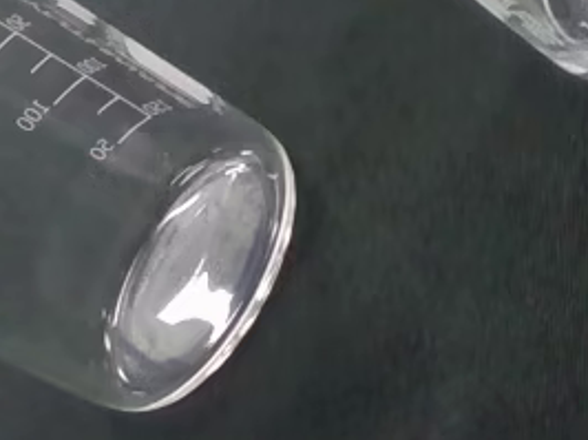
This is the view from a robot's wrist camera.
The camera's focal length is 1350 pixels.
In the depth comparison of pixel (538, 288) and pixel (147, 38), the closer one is pixel (538, 288).
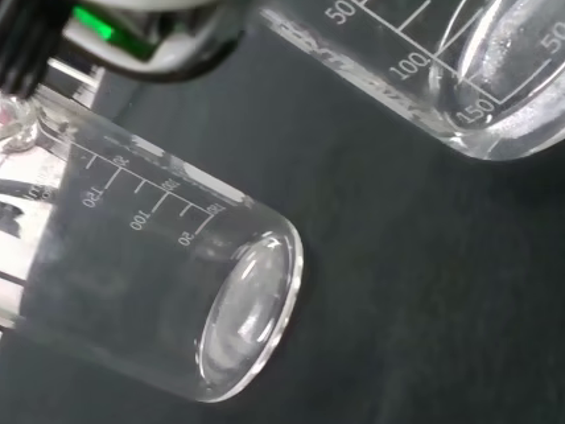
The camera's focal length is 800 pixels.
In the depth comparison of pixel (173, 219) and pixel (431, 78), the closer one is pixel (431, 78).
